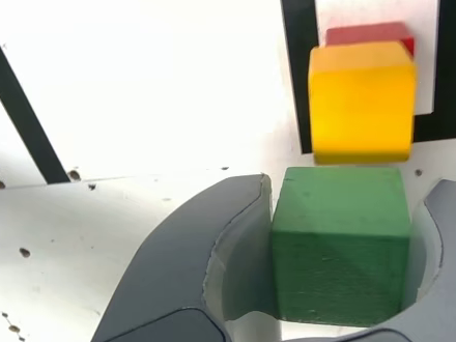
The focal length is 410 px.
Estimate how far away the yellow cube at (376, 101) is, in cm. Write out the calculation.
Actual span ≈ 3.9 cm
Opposite edges: (309, 103), (415, 101)
Span in the image = sqrt((415 - 309)^2 + (103 - 101)^2) = 106 px
Depth = focal length * actual span / span in the image = 410 * 3.9 / 106 = 15.1 cm
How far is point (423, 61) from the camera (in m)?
0.220
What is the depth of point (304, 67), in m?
0.228
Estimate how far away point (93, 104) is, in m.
0.255
